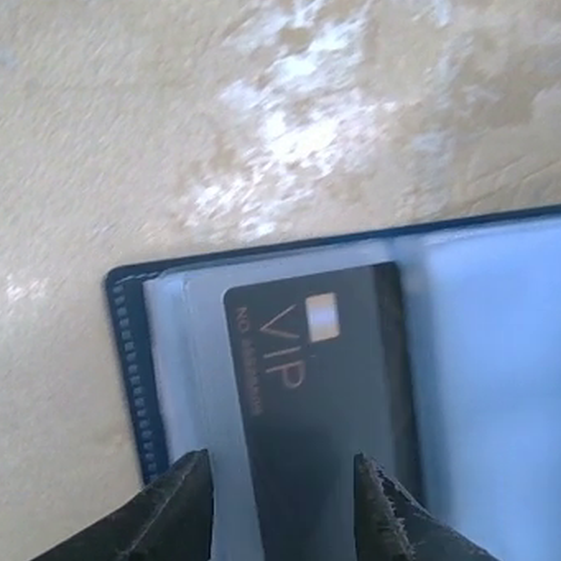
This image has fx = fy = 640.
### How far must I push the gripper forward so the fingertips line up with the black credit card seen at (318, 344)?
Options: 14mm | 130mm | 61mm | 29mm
29mm

